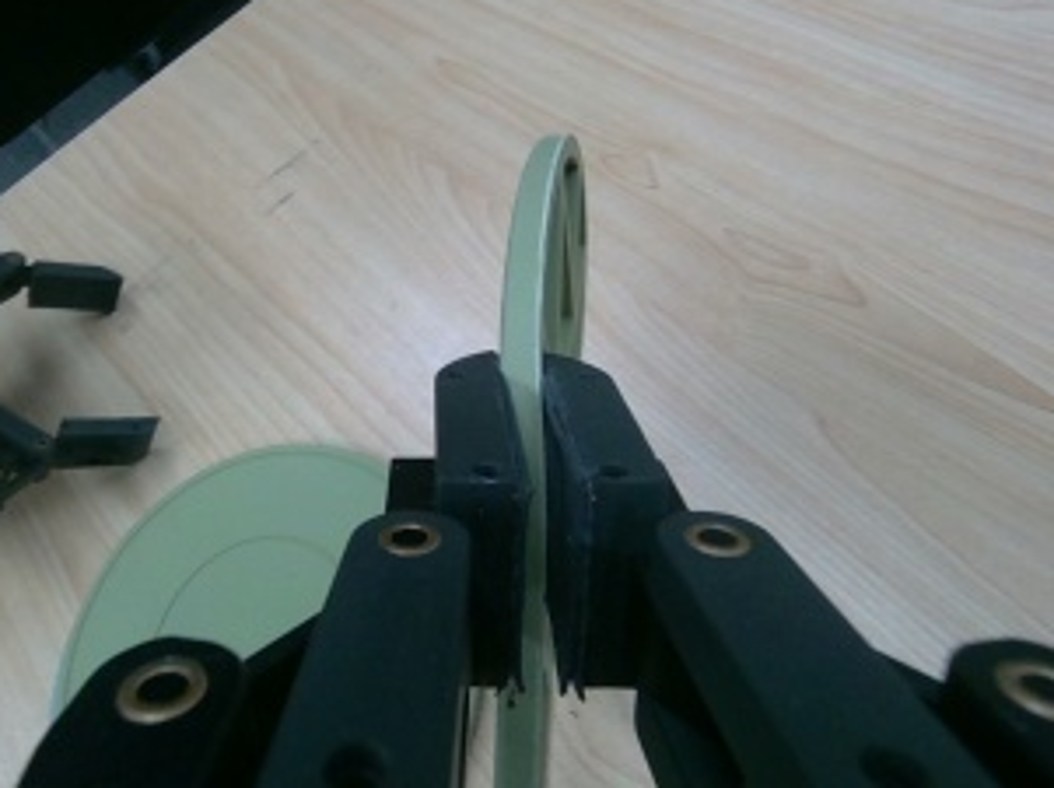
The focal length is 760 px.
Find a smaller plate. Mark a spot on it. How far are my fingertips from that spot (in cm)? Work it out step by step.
Where the fingertips would meet: pixel (510, 411), depth ~ 11.2 cm
Smaller plate: pixel (222, 569), depth ~ 28.5 cm
Forward = object depth - fingertip depth = 28.5 - 11.2 = 17.3 cm
Right of the fingertips ~ -9.4 cm
Down from the fingertips ~ 6.9 cm
Distance = sqrt(forward**2 + right**2 + down**2) = sqrt(17.3**2 + (-9.4)**2 + 6.9**2) = 20.9 cm
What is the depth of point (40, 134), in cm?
138.8
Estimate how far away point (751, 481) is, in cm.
26.0
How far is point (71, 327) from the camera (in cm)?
38.8
